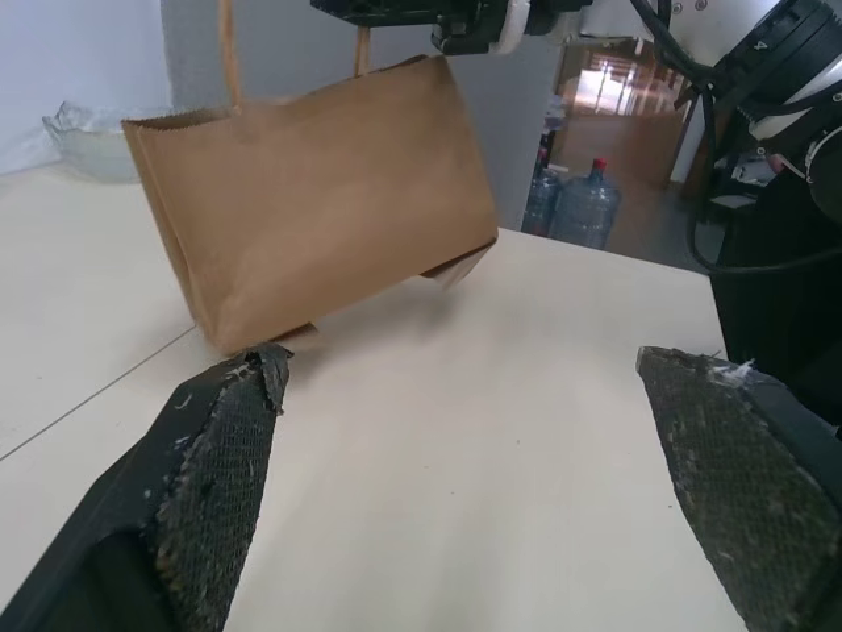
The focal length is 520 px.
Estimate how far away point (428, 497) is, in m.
0.271
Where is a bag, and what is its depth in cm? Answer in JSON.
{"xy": [296, 207], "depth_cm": 28.9}
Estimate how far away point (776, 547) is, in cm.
6.5
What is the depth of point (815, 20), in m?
0.250
